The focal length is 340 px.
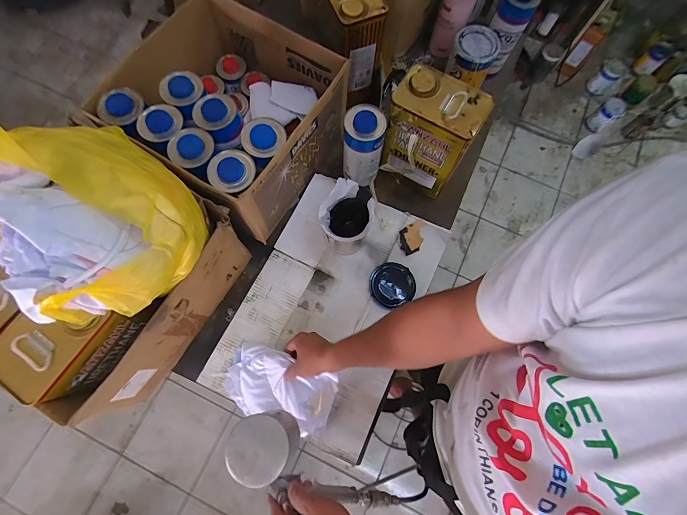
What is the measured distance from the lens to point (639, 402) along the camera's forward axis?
207 mm

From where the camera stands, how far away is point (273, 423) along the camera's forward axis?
1.370 feet

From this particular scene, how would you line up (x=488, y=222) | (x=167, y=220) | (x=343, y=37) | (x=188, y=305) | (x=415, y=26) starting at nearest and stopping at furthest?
(x=167, y=220) → (x=188, y=305) → (x=343, y=37) → (x=415, y=26) → (x=488, y=222)

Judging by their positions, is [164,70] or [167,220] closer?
[167,220]

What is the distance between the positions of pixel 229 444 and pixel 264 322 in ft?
1.055

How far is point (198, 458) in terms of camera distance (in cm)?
127.3

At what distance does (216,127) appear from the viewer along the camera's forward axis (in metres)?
0.633

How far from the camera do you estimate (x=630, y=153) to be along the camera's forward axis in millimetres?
1691

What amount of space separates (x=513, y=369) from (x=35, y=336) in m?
0.626

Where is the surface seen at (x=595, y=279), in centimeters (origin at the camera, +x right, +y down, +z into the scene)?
(16.9, 1.4, 22.5)

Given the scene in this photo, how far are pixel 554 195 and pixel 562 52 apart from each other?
31.21 inches

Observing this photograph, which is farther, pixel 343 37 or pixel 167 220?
pixel 343 37

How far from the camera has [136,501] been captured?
47.08 inches

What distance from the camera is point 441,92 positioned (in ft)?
2.043

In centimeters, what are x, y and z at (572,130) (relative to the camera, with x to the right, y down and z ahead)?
(119.6, -66.3, 175.1)

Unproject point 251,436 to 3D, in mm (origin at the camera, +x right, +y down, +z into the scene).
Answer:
(-112, 218, 408)

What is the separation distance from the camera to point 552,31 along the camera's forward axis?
1.723 meters

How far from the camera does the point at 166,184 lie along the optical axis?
479 millimetres

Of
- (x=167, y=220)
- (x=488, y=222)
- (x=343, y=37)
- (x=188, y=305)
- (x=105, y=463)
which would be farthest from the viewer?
(x=488, y=222)

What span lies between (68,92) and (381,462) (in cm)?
218.0

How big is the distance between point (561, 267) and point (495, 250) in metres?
1.371

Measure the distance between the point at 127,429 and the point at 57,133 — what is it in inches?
47.48

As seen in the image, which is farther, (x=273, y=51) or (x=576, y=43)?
(x=576, y=43)
